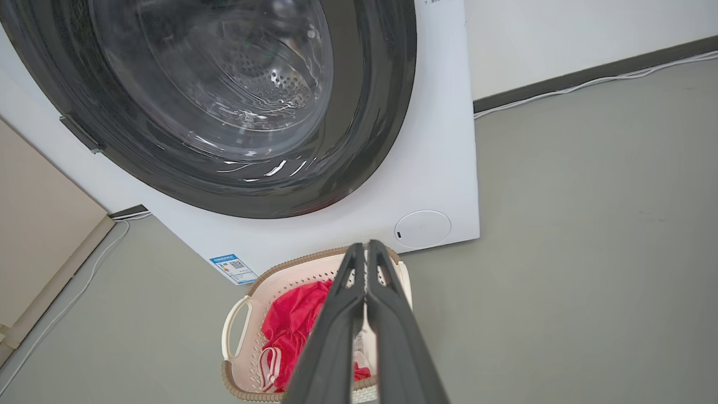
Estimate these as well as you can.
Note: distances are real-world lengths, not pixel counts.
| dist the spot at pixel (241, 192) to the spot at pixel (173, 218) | 0.185 meters |
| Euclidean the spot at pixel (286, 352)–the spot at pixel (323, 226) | 0.220 meters |
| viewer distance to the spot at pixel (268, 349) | 0.468 meters |
